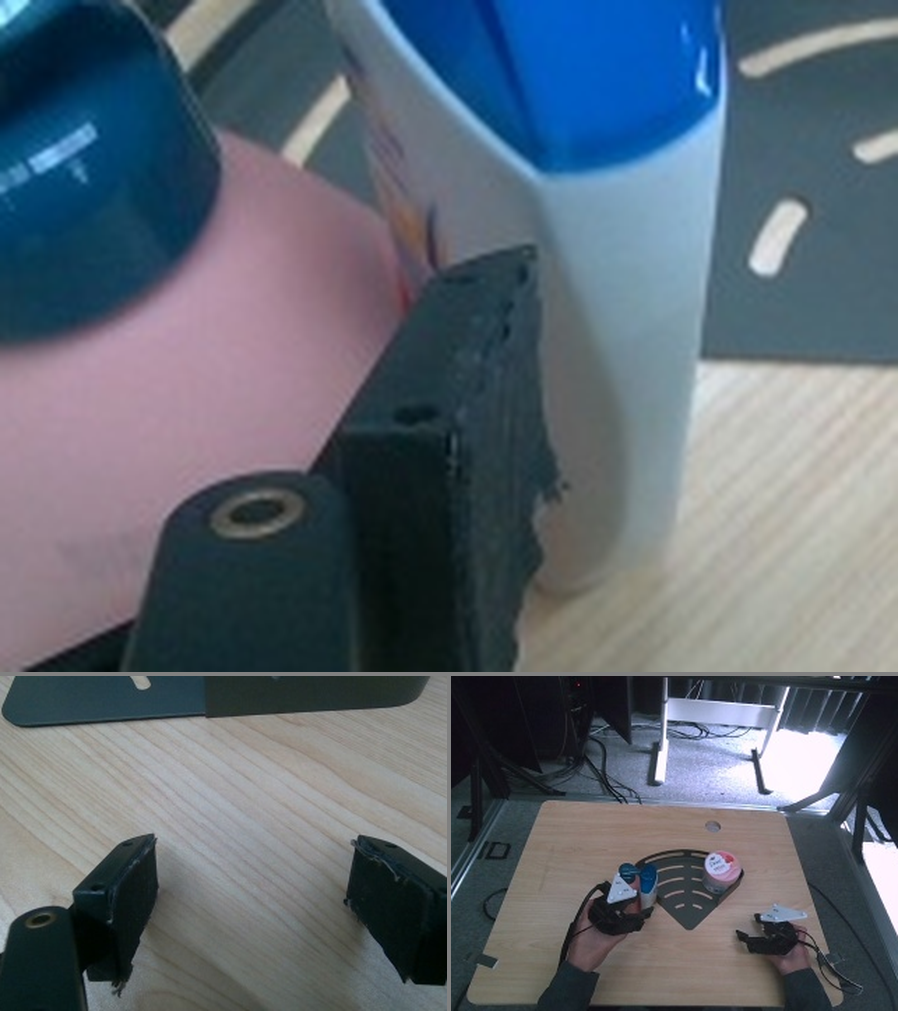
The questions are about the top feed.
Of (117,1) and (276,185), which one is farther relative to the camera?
(276,185)

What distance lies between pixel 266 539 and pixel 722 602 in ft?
0.487

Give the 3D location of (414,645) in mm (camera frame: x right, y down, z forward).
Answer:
(-2, 23, 80)

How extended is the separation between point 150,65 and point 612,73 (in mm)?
47

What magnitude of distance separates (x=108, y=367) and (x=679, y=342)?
67 mm

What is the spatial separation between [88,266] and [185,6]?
0.557 feet

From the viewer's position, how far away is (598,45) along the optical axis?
9.6 cm

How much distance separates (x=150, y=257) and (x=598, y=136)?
49 mm

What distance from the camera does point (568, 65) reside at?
97mm

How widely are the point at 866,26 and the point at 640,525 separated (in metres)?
0.172

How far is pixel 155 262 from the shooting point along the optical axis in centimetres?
11.7

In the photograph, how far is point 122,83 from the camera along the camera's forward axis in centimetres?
10.8

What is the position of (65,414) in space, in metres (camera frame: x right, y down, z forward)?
(-0.040, 0.008, 0.123)

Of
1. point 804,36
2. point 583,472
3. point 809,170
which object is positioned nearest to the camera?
point 583,472

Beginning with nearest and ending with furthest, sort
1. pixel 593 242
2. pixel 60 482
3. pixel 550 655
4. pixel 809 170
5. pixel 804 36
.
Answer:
pixel 593 242, pixel 60 482, pixel 550 655, pixel 809 170, pixel 804 36

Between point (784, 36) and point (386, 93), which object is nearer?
point (386, 93)

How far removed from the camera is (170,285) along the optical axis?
0.399 ft

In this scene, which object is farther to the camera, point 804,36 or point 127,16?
point 804,36

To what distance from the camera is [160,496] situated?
128 mm

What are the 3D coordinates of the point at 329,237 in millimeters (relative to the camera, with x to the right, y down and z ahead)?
(-14, -12, 135)

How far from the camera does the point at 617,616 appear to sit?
20.1 centimetres

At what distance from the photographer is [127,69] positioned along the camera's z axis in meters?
0.109

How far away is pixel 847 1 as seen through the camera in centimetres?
27.8
